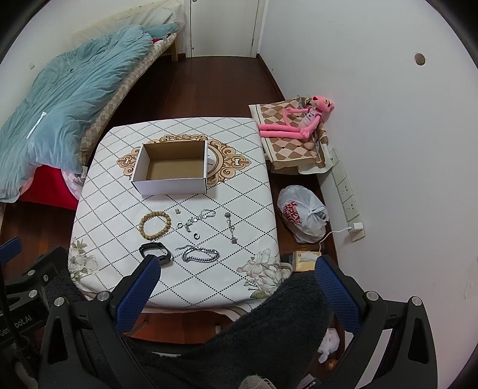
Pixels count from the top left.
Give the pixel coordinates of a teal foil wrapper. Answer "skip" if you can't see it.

skip

the depth at the pink plush toy, in cm? Answer "skip" if you can't see it.

78.5 centimetres

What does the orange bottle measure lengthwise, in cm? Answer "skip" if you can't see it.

skip

At which pixel can you see a tied plastic bag, and how far away, in cm? Answer "skip" if you can't see it.

[302, 214], 73.9 centimetres

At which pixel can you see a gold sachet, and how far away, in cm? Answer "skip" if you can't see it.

skip

Point to the empty white cardboard box, then give the depth in cm. Answer "skip" if you can't see it.

[170, 184], 40.0 centimetres

